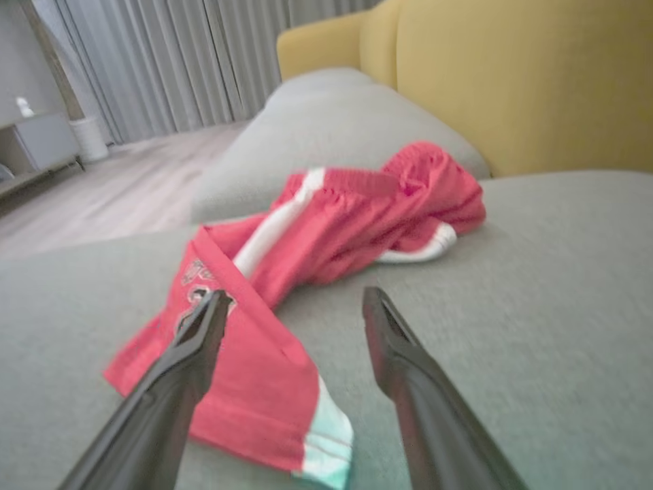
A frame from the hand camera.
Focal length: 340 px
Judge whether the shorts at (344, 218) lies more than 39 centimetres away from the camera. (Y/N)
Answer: N.
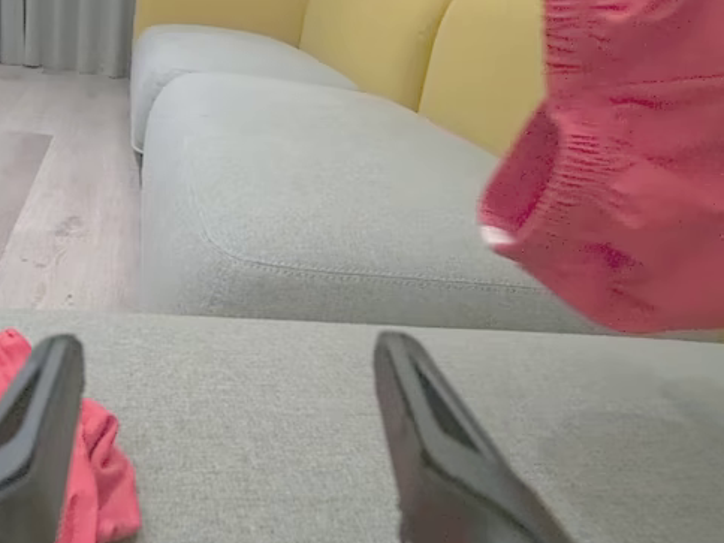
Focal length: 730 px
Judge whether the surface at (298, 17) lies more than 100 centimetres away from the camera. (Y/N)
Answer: Y.
